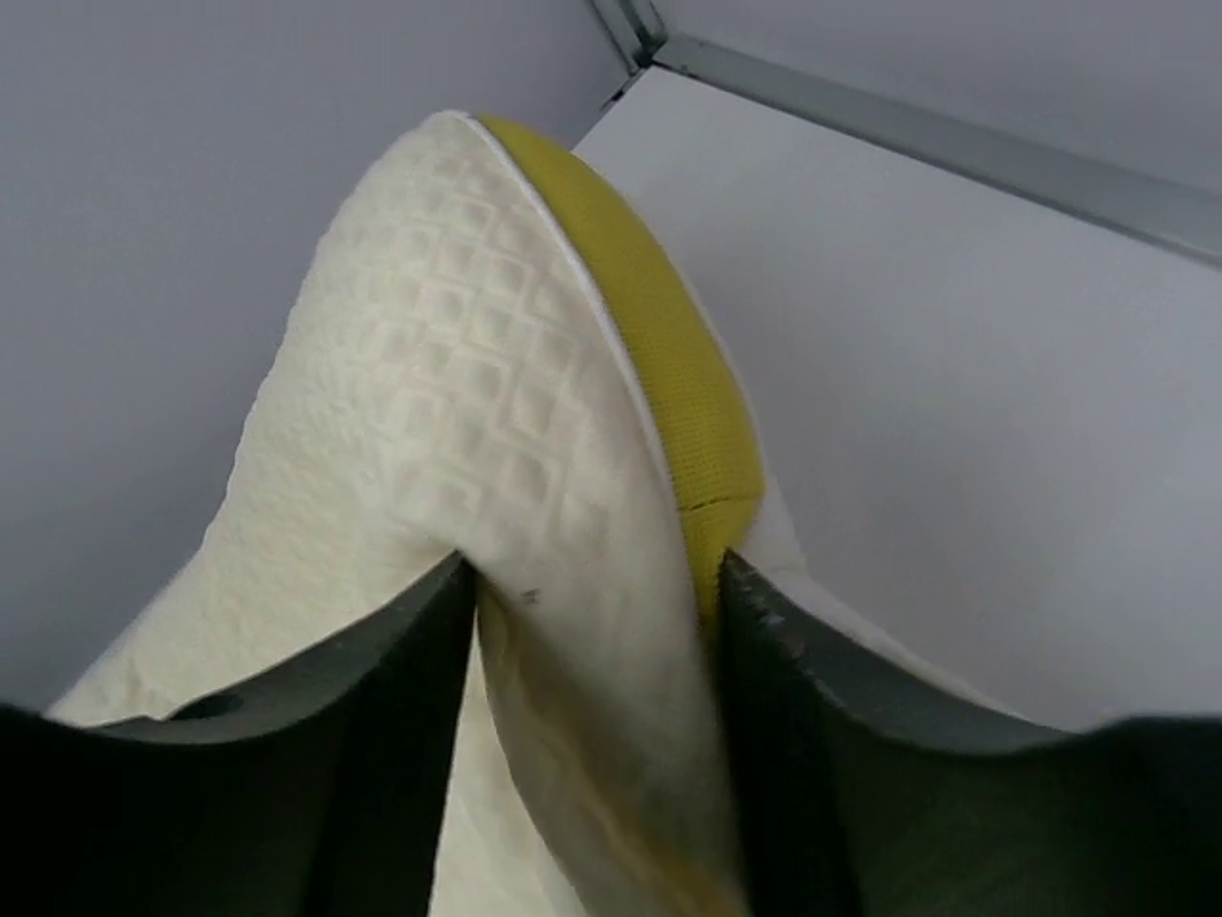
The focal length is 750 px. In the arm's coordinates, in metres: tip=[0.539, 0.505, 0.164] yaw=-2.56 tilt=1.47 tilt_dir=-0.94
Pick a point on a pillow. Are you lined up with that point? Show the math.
Pillow: at (440, 440)
Spot straight below the gripper: (592, 566)
Offset right in the image ≈ -0.016 m
Offset up in the image ≈ 0.018 m
Image right, in the arm's axes = (cos(yaw), sin(yaw)) = (cos(-2.56), sin(-2.56)) = (-0.836, -0.549)
Image up, in the arm's axes = (-sin(yaw), cos(yaw)) = (0.549, -0.836)
Move = offset right × image right + offset up × image up = -0.016 × (-0.836, -0.549) + 0.018 × (0.549, -0.836) = (0.023, -0.006) m
New position = tip + move = (0.539, 0.505) + (0.023, -0.006) = (0.562, 0.499) m
Length of the move = √(0.023² + (-0.006)²) = 0.024 m
Lined up (within 0.02 m)? 0.024 ≥ 0.02, so no
